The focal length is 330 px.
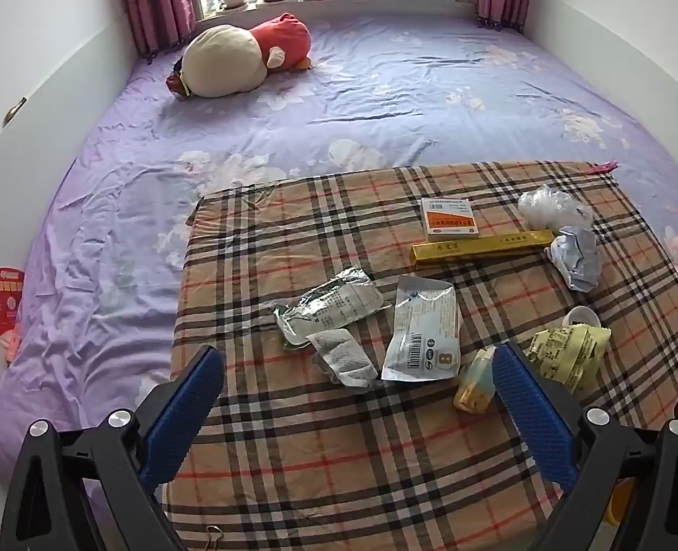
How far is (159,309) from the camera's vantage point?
0.536m

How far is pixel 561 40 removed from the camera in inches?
42.04

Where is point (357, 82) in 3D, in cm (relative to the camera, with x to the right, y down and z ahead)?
(5.7, -64.9, 98.9)

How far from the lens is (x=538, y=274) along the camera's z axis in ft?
0.916

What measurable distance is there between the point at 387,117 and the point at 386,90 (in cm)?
18.1

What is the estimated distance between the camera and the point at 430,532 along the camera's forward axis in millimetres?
173

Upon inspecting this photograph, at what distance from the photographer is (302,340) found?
25.3 centimetres

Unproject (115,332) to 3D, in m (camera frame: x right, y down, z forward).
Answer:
(-0.406, 0.110, 0.499)

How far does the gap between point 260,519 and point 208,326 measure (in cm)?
16.5

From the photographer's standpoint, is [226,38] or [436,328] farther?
[226,38]

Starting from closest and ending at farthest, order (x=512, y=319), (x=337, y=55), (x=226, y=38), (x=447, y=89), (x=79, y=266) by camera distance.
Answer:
(x=512, y=319)
(x=79, y=266)
(x=226, y=38)
(x=447, y=89)
(x=337, y=55)

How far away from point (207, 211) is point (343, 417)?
10.36 inches

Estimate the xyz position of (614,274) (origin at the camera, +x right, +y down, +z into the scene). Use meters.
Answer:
(0.295, 0.004, 0.269)

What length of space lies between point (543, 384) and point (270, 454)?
0.645 feet

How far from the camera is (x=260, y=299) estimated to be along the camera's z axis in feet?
0.934

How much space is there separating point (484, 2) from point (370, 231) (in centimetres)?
180.7

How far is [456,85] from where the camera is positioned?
982mm

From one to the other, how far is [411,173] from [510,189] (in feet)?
0.398

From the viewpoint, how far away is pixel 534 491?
177mm

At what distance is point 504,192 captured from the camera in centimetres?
34.4

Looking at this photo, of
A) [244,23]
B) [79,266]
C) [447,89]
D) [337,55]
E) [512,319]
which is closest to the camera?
[512,319]

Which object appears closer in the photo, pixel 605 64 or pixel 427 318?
pixel 427 318

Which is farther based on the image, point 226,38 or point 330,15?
point 330,15
